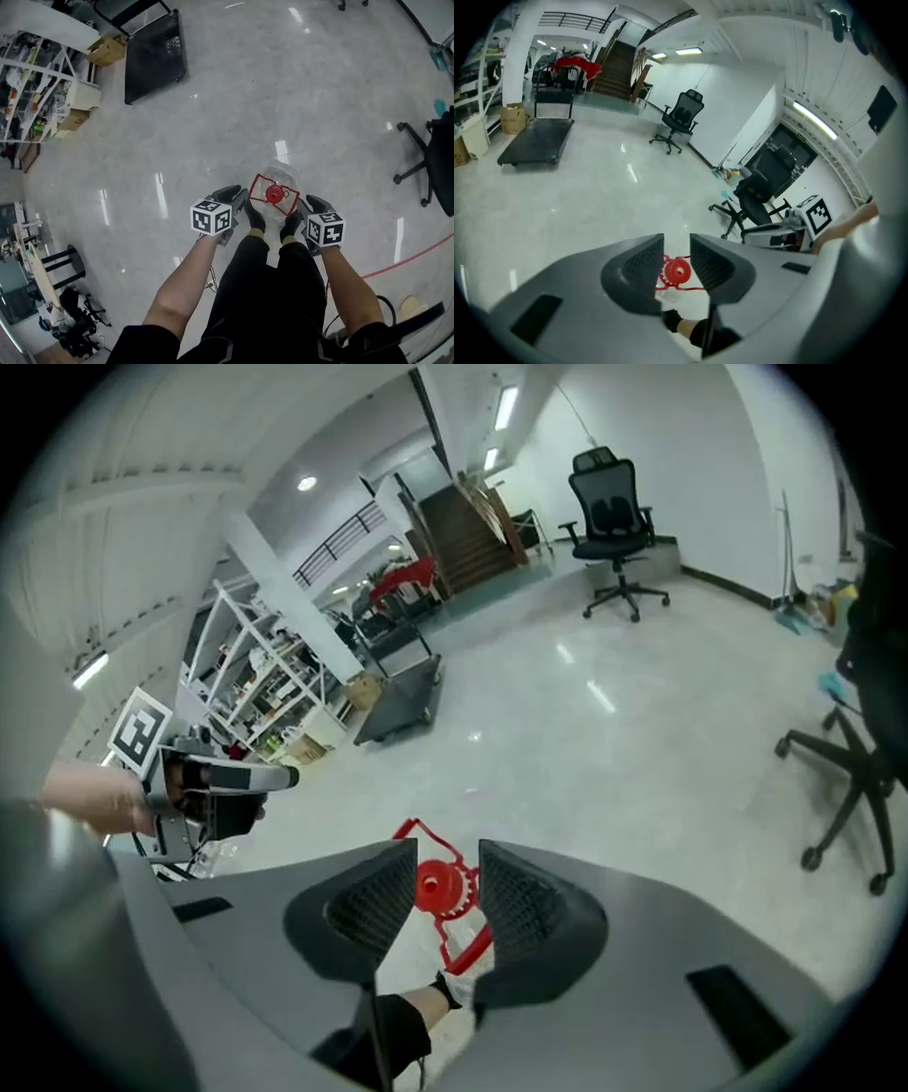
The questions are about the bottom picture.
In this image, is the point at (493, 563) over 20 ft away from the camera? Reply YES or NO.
NO.

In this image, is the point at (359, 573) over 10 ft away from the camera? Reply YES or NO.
YES.

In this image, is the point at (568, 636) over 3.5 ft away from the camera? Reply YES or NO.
YES.

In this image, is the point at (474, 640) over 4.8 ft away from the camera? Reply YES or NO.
YES.

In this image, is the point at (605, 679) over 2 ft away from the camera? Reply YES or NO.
YES.

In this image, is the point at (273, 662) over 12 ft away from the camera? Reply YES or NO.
NO.

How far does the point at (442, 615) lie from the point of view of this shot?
8.9 ft.

